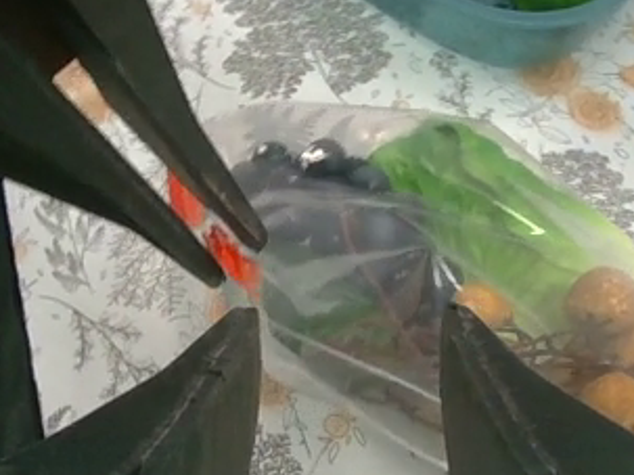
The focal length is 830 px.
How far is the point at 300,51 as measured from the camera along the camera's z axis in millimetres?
528

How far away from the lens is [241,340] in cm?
12.6

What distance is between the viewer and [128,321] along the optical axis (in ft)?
1.47

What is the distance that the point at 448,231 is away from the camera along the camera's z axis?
0.32 metres

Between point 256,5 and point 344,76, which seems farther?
point 256,5

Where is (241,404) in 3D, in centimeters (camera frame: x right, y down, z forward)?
(-1.1, 2.5, 12.6)

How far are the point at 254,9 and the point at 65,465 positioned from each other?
502mm

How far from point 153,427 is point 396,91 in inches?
17.13

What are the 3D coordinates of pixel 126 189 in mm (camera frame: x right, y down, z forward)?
(-45, -12, 197)

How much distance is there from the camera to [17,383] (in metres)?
0.44

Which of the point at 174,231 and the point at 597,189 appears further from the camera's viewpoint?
the point at 597,189

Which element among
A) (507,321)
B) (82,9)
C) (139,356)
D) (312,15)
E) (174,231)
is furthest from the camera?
(312,15)

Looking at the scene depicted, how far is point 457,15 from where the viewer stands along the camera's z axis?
0.45 meters

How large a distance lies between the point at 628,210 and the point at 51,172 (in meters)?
0.35

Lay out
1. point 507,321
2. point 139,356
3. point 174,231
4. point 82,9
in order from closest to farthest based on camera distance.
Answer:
point 82,9 < point 174,231 < point 507,321 < point 139,356

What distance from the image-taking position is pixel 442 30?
18.97 inches

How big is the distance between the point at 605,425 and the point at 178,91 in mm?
136

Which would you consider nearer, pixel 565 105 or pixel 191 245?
pixel 191 245

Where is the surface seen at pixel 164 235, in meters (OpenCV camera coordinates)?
(-0.038, -0.001, 0.206)

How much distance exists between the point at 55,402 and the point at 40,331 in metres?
0.04

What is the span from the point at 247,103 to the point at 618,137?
8.81 inches

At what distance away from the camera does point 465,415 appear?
4.57 inches

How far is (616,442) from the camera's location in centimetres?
8.6
